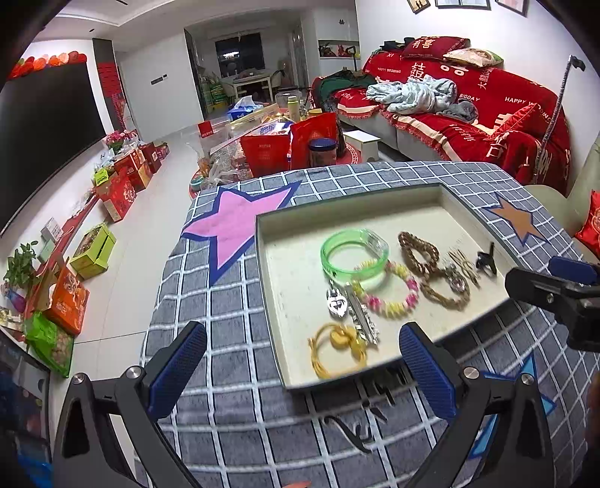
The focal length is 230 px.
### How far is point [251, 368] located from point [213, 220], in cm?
24.6 centimeters.

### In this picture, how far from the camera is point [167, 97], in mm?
3029 millimeters.

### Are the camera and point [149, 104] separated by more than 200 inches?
No.

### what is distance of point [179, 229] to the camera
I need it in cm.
132.8 centimeters.

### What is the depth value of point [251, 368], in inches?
7.4 inches.

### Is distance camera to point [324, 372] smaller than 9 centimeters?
No.

